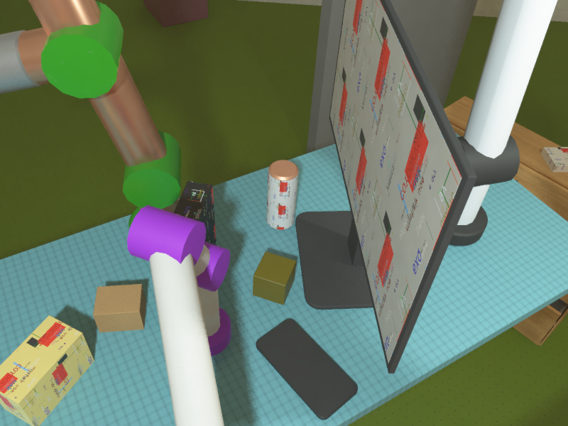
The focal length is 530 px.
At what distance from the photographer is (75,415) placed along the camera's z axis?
0.735m

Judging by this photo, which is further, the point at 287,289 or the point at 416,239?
the point at 287,289

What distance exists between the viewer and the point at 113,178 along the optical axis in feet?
7.657

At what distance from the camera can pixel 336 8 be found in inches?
76.27

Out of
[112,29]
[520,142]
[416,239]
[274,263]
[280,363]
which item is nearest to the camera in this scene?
[416,239]

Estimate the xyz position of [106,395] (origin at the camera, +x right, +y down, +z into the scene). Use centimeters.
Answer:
(-25.4, 26.2, 75.7)

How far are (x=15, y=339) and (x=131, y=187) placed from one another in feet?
0.960

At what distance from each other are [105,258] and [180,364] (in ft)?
1.544

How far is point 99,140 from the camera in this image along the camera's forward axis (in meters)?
2.512

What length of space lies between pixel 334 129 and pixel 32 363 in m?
0.643

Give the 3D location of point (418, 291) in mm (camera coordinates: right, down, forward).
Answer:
(144, 84, 566)

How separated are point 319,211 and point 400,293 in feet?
1.350

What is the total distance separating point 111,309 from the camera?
31.41 inches

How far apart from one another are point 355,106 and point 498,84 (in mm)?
214

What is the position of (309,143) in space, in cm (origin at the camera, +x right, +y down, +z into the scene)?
(11.9, -31.8, 242.4)

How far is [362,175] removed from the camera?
80.1cm

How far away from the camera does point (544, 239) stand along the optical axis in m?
1.012

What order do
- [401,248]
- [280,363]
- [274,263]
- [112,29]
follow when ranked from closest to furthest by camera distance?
[401,248] < [112,29] < [280,363] < [274,263]

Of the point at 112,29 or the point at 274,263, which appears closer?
the point at 112,29

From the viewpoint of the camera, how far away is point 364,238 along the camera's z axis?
797 millimetres

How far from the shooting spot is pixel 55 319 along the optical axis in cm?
74.6

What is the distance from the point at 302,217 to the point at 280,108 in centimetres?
184.1

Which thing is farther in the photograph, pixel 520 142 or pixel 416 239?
pixel 520 142
